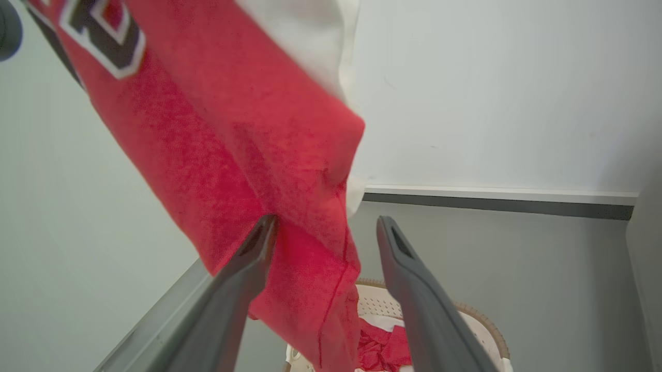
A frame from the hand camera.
Q1. the camera and pixel (391, 266) less than 30 mm apart?
A1. No

Q2. Which is further off, pixel (490, 59) or pixel (61, 214)?
A2. Pixel (61, 214)

Q3. Is pixel (472, 16) in excess of 700 mm from the lens?
A3. No

Q4. Tell me how far into the scene pixel (153, 281) sits, measured from the camera. (Unit: mm)
A4. 712 mm

Q5. how far away is pixel (490, 59) from pixel (71, 95)
(Unit: mm)
A5. 814 mm

Q6. Please compute the straight-line distance between pixel (472, 16) and pixel (391, 266). (Unit: mm)
A6. 515 mm

Q7. Can you tell if pixel (71, 95) is more than 260 mm away from the camera?
A7. Yes

Q8. Need depth of pixel (380, 134) from the camera. (Unit: mm)
A8. 664 mm

